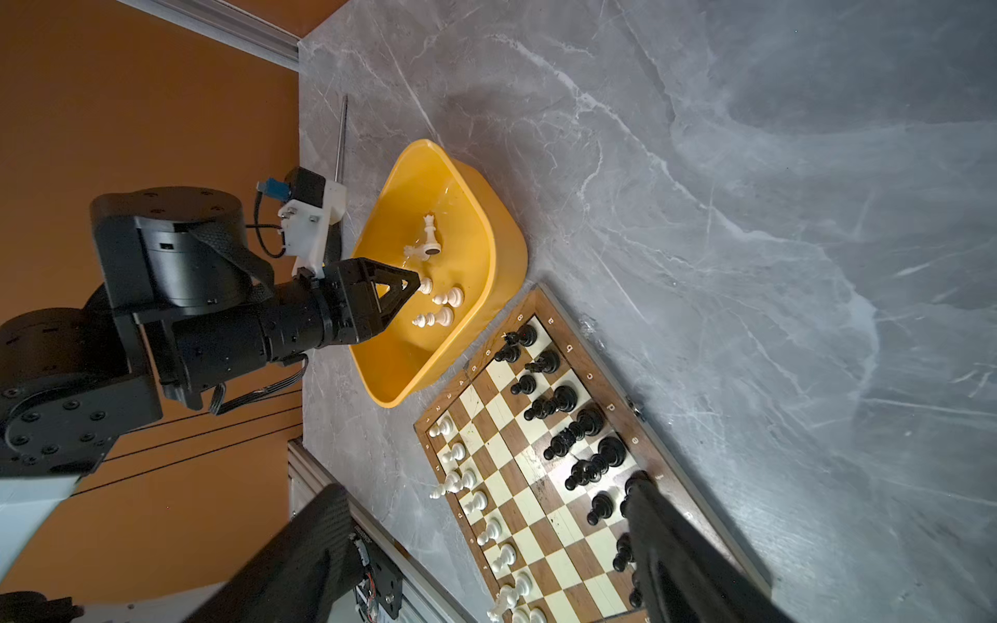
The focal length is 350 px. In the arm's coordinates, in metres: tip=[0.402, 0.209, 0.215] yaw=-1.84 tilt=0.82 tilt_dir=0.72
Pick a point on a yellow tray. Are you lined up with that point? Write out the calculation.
Yellow tray: at (434, 185)
Spot straight below the gripper: (674, 367)
Gap right in the image ≈ -0.226 m
Gap up in the image ≈ 0.150 m
Image right, in the arm's axes = (cos(yaw), sin(yaw)) = (cos(-1.84), sin(-1.84)) = (-0.266, -0.964)
Image up, in the arm's axes = (-sin(yaw), cos(yaw)) = (0.964, -0.266)
Move = gap right × image right + gap up × image up = -0.226 × (-0.266, -0.964) + 0.150 × (0.964, -0.266) = (0.205, 0.178) m
Target = tip + move = (0.402, 0.209) + (0.205, 0.178) = (0.607, 0.387) m
Length of the move = √(0.205² + 0.178²) = 0.271 m
Lined up (within 0.02 m)? 0.271 ≥ 0.02, so no
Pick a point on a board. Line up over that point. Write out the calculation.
Board: at (566, 550)
Spot straight below the gripper: (674, 367)
Gap right in the image ≈ -0.076 m
Gap up in the image ≈ -0.155 m
Image right, in the arm's axes = (cos(yaw), sin(yaw)) = (cos(-1.84), sin(-1.84)) = (-0.266, -0.964)
Image up, in the arm's axes = (-sin(yaw), cos(yaw)) = (0.964, -0.266)
Move = gap right × image right + gap up × image up = -0.076 × (-0.266, -0.964) + (-0.155) × (0.964, -0.266) = (-0.129, 0.114) m
Target = tip + move = (0.402, 0.209) + (-0.129, 0.114) = (0.273, 0.323) m
Length of the move = √((-0.129)² + 0.114²) = 0.172 m
Lined up to begin with (within 0.02 m)? 0.172 ≥ 0.02, so no
